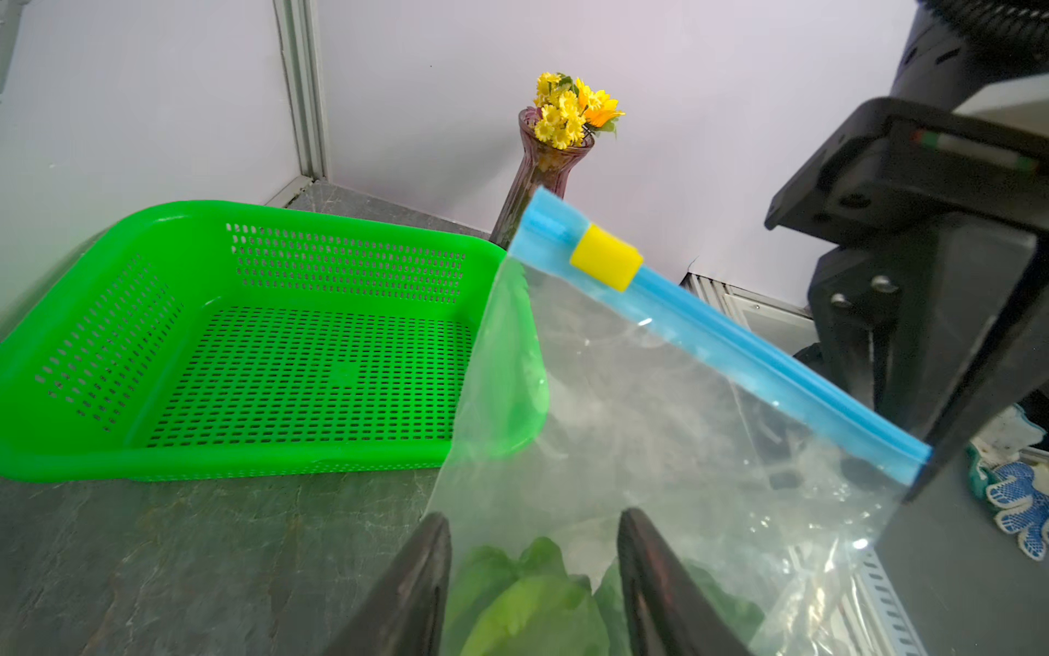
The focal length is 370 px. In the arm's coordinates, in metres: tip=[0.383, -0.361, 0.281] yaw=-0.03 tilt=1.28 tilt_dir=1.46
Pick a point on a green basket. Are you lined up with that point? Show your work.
Green basket: pixel (246, 340)
Going straight down, the gripper lands: below the picture
Gap right in the picture ~ -0.246 m
Gap up in the picture ~ 0.234 m
Picture right, in the arm's axes = (cos(yaw), sin(yaw)) = (cos(-0.03), sin(-0.03)) = (1.000, -0.030)
Picture up, in the arm's axes = (-sin(yaw), cos(yaw)) = (0.030, 1.000)
Move = gap right * picture right + gap up * picture up = -0.246 * (1.000, -0.030) + 0.234 * (0.030, 1.000) = (-0.239, 0.241) m
New position = tip + move = (0.383, -0.361) + (-0.239, 0.241) = (0.144, -0.120) m
Distance to move = sqrt((-0.239)**2 + 0.241**2) = 0.339 m
Lined up (within 0.02 m)? 0.339 >= 0.02, so no
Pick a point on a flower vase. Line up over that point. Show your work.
Flower vase: pixel (544, 167)
Going straight down, the gripper lands: below the picture
Gap right in the picture ~ 0.040 m
Gap up in the picture ~ 0.412 m
Picture right, in the arm's axes = (cos(yaw), sin(yaw)) = (cos(-0.03), sin(-0.03)) = (1.000, -0.030)
Picture up, in the arm's axes = (-sin(yaw), cos(yaw)) = (0.030, 1.000)
Move = gap right * picture right + gap up * picture up = 0.040 * (1.000, -0.030) + 0.412 * (0.030, 1.000) = (0.052, 0.411) m
New position = tip + move = (0.383, -0.361) + (0.052, 0.411) = (0.435, 0.050) m
Distance to move = sqrt(0.052**2 + 0.411**2) = 0.414 m
Lined up already (within 0.02 m)? 0.414 >= 0.02, so no
